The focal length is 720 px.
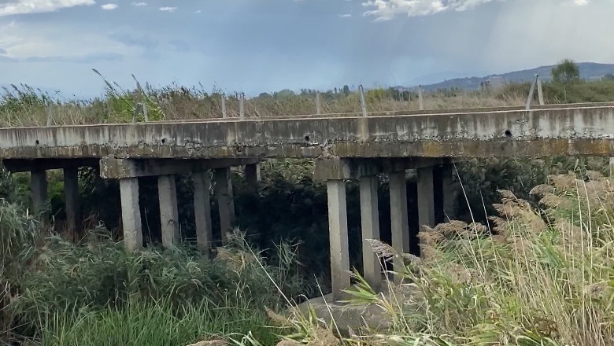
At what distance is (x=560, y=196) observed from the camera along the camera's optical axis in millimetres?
6117

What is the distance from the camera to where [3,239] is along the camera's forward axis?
8.67 metres

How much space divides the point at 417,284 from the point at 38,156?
9339 mm

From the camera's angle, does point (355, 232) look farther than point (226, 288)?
Yes

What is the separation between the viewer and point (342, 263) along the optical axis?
10.2 metres

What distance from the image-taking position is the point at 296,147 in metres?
10.2

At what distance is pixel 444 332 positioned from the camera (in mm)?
4293

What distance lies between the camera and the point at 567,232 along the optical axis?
448cm

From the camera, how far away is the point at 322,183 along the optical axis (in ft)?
49.7

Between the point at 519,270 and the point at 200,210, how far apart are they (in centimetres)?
955

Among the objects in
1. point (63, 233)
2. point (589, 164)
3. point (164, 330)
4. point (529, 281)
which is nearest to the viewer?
point (529, 281)

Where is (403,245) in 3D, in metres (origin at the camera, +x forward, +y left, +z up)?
(11.54, -1.55, -1.17)

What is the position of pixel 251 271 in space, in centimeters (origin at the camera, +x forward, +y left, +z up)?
(916, 71, -126)

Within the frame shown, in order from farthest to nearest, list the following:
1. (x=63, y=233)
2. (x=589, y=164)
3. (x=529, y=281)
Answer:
(x=589, y=164)
(x=63, y=233)
(x=529, y=281)

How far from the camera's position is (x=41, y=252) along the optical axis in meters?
9.16

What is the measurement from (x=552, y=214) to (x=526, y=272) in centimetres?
210

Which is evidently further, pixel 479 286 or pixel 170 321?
pixel 170 321

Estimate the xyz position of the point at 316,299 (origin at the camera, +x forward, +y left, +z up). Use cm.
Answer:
(1014, -13, -178)

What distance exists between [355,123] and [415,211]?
519 cm

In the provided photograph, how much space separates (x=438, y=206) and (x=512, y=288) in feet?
32.9

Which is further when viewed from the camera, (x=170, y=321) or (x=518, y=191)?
(x=518, y=191)

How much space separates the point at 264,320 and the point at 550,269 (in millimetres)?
3804

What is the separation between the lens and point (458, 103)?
2036 centimetres
